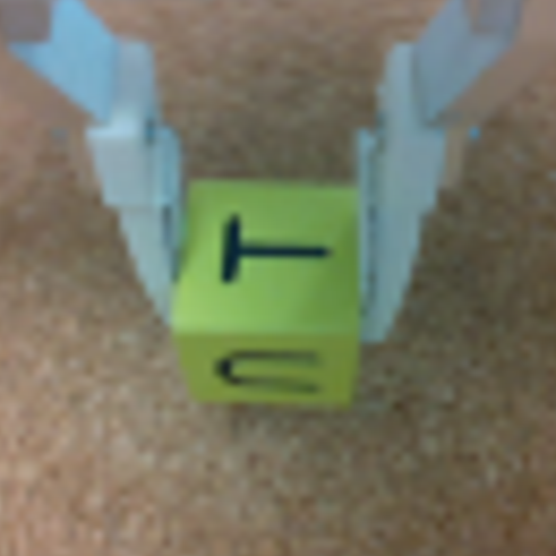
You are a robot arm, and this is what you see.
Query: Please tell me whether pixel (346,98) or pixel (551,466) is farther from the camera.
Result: pixel (346,98)
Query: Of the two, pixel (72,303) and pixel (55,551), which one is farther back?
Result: pixel (72,303)
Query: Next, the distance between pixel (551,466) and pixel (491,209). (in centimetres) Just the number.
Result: 8.5
